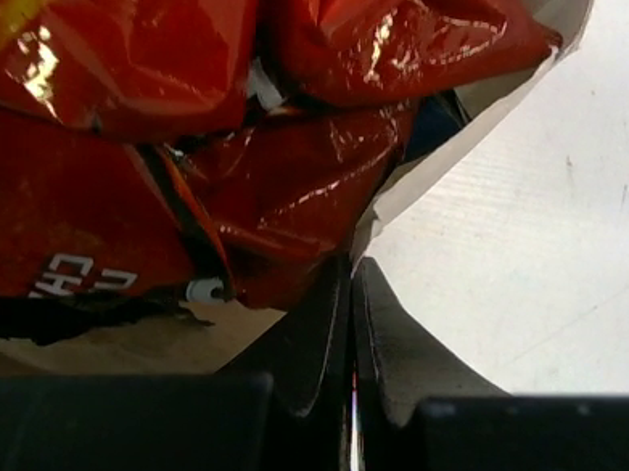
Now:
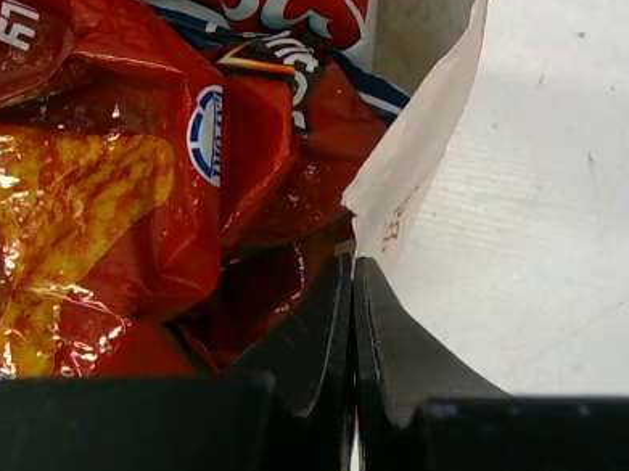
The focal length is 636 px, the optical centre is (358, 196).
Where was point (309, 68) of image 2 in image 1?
hidden
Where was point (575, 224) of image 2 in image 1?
[552, 229]
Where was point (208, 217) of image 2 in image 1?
moved
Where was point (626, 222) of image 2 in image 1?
[603, 227]
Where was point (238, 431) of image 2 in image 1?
on the gripper
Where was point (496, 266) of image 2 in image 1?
[473, 270]
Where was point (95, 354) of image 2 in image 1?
hidden
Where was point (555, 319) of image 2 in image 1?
[531, 323]
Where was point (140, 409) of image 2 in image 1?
on the gripper
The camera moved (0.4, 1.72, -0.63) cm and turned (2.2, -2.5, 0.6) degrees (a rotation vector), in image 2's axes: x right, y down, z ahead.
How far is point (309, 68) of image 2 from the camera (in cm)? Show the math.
Same point in image 1: hidden, so can't triangulate
Estimated depth ≈ 16.9 cm
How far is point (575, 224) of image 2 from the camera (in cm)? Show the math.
Same point in image 1: (552, 229)
Lens distortion: small
Without the rotation = (552, 229) rotated by (-2.2, 2.5, -0.6) degrees = (584, 252)
Shift in y = 252 − 224 = 28 px
Pixels from centre = 252 − 196 = 56 px
Depth = (focal length × move down − pixels from centre × move ahead) ÷ shift = (636 × 1.72 − 56 × (-0.63)) ÷ 28 = (1093.92 − (-35.28)) ÷ 28 = 1129.2 ÷ 28 = 40.3 cm
